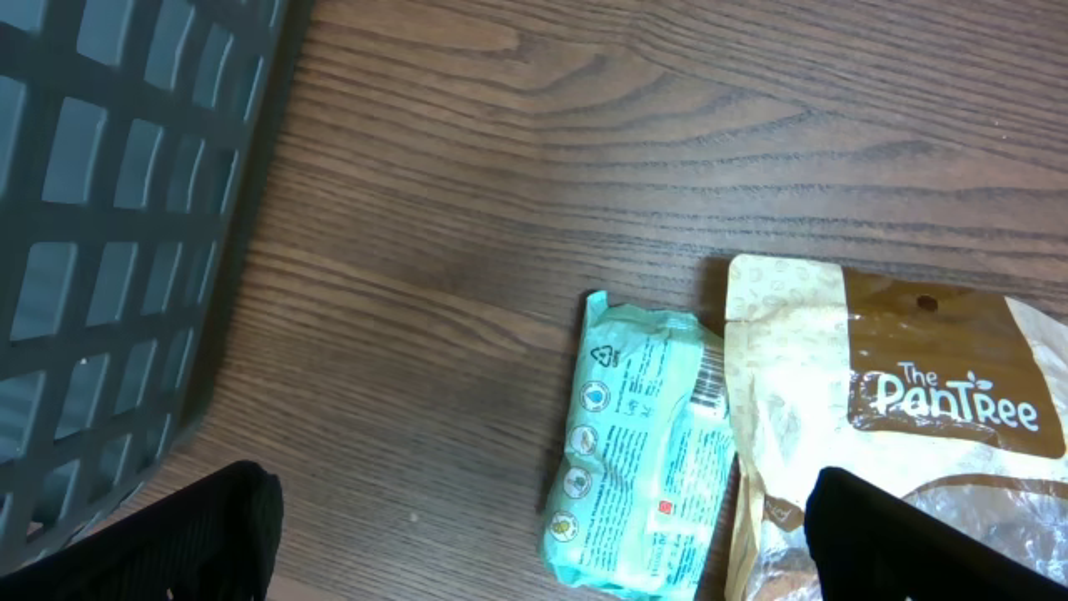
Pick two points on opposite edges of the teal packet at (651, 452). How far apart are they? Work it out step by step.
Physical size ≈ 7.1 cm
Edges: (565, 435), (731, 468)
Size in pixels = √((731 − 565)² + (468 − 435)²) = 169 px
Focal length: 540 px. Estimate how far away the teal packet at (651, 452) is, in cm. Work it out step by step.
Distance from the camera = focal length × physical size ÷ size in pixels = 540 × 7.1 ÷ 169 = 22.7 cm
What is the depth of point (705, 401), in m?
0.227
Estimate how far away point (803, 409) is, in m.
0.198
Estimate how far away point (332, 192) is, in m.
0.252
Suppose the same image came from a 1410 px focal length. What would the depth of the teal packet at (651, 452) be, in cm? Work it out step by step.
Distance from the camera = focal length × physical size ÷ size in pixels = 1410 × 7.1 ÷ 169 = 59.2 cm
